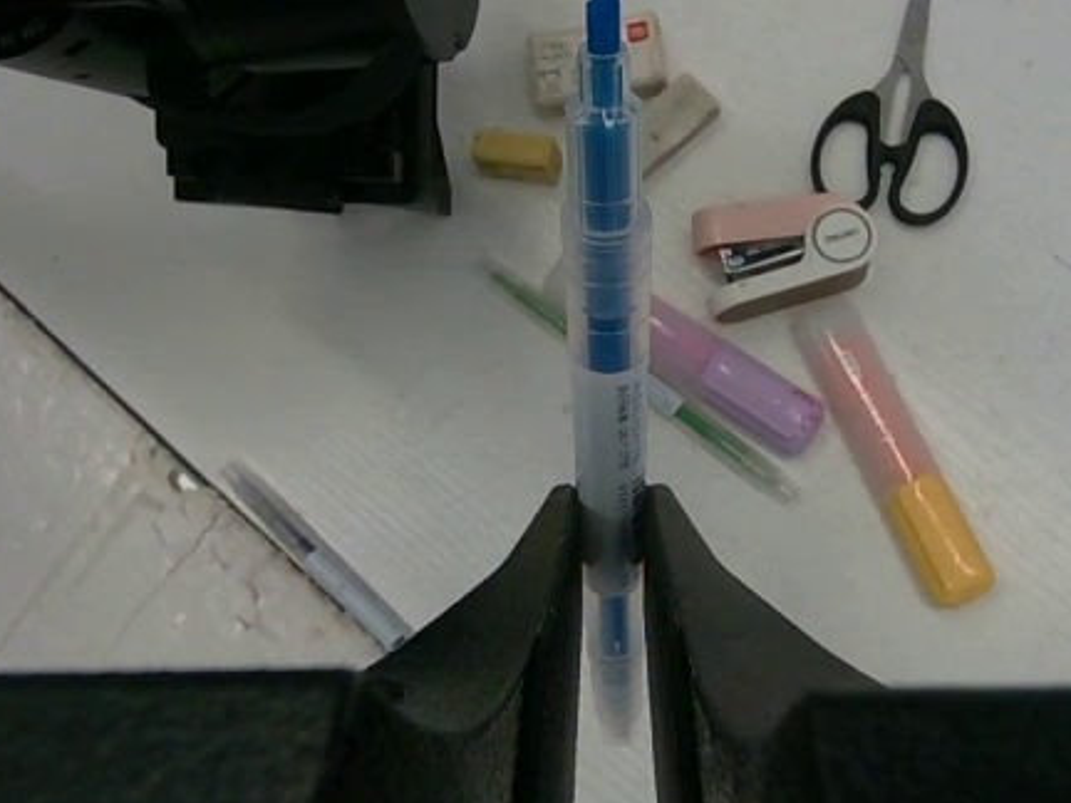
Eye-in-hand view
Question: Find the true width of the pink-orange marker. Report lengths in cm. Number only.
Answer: 2.4

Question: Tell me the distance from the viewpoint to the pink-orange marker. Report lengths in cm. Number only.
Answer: 34.9

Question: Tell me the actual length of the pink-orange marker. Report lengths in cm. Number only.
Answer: 11.6

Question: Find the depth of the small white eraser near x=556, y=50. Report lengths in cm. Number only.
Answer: 39.3

